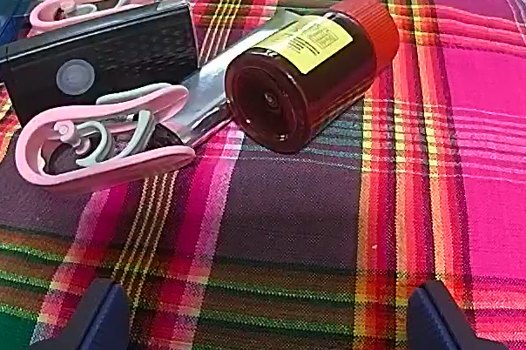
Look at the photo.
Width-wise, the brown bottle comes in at 2.9 cm.
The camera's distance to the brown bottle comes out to 14.0 cm.
